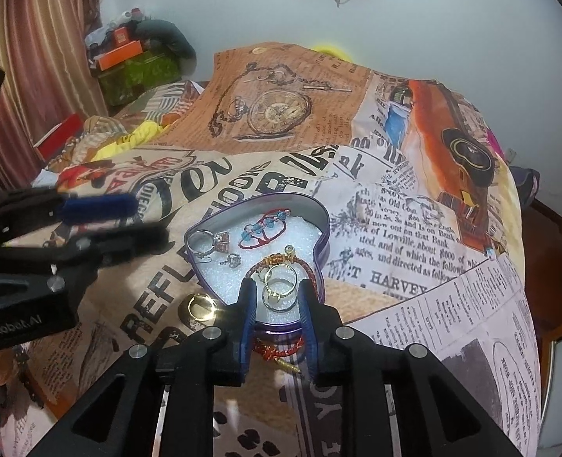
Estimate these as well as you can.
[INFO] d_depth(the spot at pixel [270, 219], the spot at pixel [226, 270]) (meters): 0.029
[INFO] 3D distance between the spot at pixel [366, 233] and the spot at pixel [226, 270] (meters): 0.112
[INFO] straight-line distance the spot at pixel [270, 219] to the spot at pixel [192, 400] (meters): 0.139
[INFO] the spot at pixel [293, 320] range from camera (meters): 0.124
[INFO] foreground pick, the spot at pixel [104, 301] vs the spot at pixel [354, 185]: spot at pixel [104, 301]
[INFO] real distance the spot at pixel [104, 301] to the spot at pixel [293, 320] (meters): 0.137
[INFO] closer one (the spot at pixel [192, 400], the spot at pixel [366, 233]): spot at pixel [192, 400]
